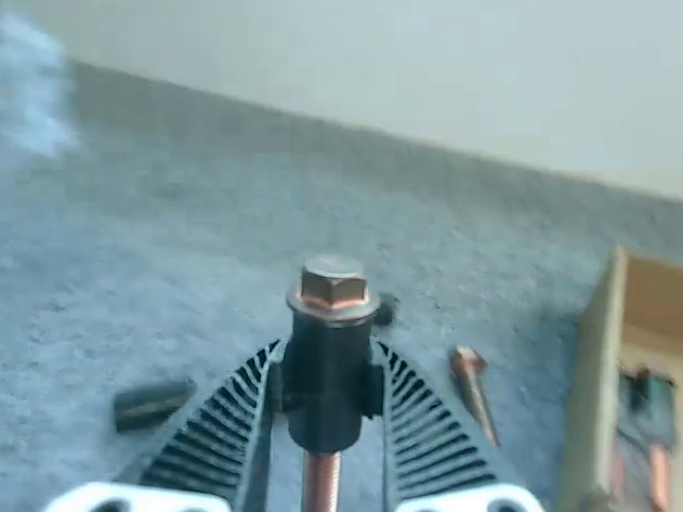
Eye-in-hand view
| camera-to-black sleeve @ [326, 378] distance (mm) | 107 |
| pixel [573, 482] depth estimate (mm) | 185 |
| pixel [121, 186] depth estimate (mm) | 385 |
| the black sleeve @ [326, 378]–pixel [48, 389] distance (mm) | 193 |
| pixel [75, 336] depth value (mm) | 265 |
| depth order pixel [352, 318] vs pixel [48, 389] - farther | pixel [48, 389] |
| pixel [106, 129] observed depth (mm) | 465 |
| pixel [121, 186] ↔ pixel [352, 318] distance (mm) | 338 |
